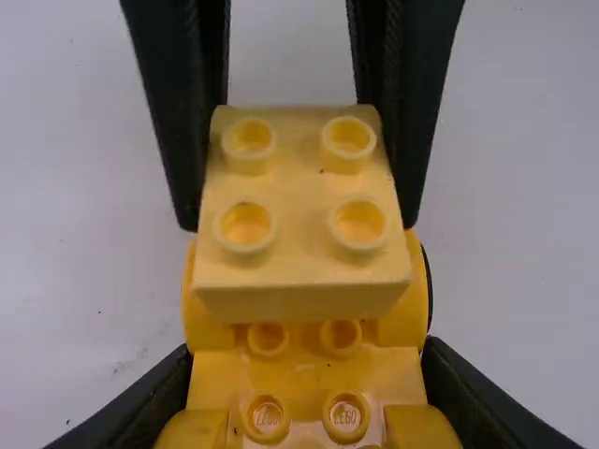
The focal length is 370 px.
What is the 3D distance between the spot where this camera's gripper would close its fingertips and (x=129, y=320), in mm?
58

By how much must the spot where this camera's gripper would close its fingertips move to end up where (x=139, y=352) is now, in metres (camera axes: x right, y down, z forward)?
(-0.049, 0.002, 0.011)

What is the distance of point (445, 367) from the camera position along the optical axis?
7.6cm

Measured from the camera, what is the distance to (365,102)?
0.090m

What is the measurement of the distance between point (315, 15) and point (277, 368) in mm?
201

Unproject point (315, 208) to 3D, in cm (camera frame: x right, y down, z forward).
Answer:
(0.1, -0.3, 6.3)

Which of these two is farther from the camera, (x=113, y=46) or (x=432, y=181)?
(x=113, y=46)

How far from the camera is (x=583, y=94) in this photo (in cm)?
16.2

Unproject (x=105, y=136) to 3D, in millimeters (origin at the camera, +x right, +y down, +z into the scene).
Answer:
(-88, -40, 158)

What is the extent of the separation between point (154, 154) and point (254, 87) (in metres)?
0.057

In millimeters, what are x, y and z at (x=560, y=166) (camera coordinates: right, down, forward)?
(97, -24, 139)

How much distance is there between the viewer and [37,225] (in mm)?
132

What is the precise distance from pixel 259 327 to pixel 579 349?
9.0 centimetres

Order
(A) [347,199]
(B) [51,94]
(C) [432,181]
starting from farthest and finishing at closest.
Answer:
1. (B) [51,94]
2. (C) [432,181]
3. (A) [347,199]

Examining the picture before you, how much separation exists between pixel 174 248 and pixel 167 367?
55mm

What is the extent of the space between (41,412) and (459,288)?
12.4cm

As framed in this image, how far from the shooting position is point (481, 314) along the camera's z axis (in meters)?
0.108

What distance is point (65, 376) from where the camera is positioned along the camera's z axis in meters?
0.103

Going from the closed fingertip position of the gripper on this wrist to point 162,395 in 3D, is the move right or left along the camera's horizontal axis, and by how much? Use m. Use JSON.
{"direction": "left", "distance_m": 0.029}

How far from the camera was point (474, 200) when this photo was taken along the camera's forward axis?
0.131 metres

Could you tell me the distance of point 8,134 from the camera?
0.161m

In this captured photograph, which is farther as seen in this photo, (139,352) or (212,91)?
(139,352)

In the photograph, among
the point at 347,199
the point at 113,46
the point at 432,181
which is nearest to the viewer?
the point at 347,199

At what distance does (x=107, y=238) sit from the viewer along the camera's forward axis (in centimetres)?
12.8

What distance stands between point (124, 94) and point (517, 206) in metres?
0.178

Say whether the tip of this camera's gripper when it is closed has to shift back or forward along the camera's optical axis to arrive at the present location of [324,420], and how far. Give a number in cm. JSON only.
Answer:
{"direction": "back", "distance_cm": 2.2}

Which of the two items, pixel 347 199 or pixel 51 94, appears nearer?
pixel 347 199
